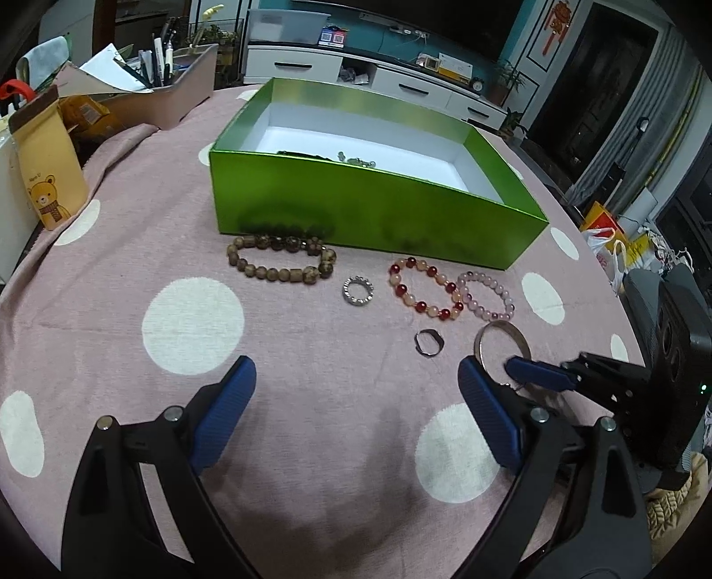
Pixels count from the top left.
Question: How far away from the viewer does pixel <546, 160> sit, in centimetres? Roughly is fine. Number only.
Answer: 206

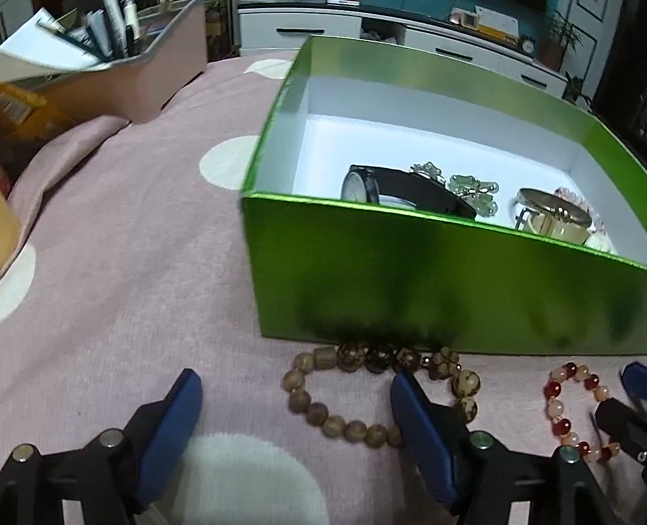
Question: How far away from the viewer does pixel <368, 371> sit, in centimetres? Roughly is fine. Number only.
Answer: 13

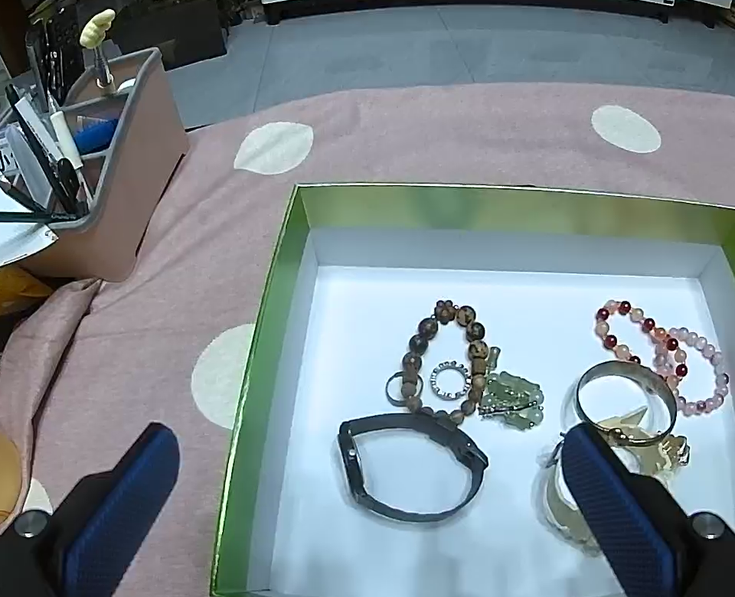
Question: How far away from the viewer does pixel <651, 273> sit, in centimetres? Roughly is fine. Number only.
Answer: 28

